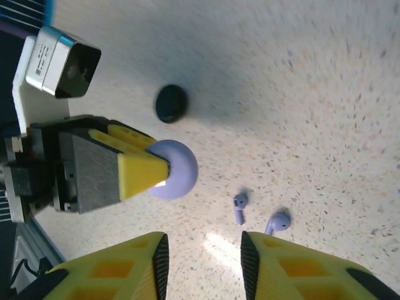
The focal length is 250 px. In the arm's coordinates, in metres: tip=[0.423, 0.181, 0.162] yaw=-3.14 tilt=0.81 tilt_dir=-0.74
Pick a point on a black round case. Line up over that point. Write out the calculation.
Black round case: pixel (170, 103)
Spot straight below the gripper: (310, 198)
Gap right in the picture: about -0.153 m
Gap up in the picture: about 0.105 m
Picture right, in the arm's axes = (cos(yaw), sin(yaw)) = (cos(-3.14), sin(-3.14)) = (-1.000, -0.002)
Picture up, in the arm's axes = (-sin(yaw), cos(yaw)) = (0.002, -1.000)
Move = gap right * picture right + gap up * picture up = -0.153 * (-1.000, -0.002) + 0.105 * (0.002, -1.000) = (0.153, -0.105) m
Target = tip + move = (0.423, 0.181) + (0.153, -0.105) = (0.576, 0.076) m
Distance to move = sqrt(0.153^2 + (-0.105)^2) = 0.186 m
Lined up already (within 0.02 m)? 0.186 >= 0.02, so no
